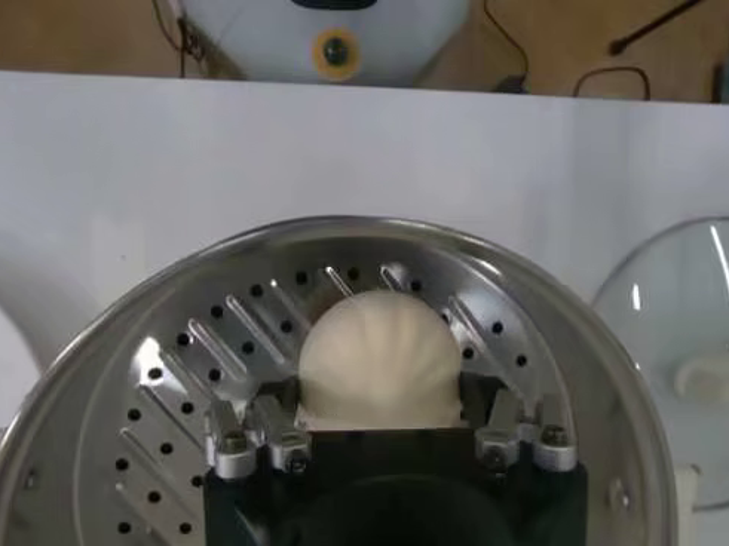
- Is the spot at pixel (184, 523) less than 48cm from the camera?
- Yes.
- Estimate the camera's range to the spot at pixel (5, 61).
- Roughly 102.9cm.
- Of the spot at pixel (12, 107) and the spot at pixel (654, 494), is the latter farther from the camera?
- No.
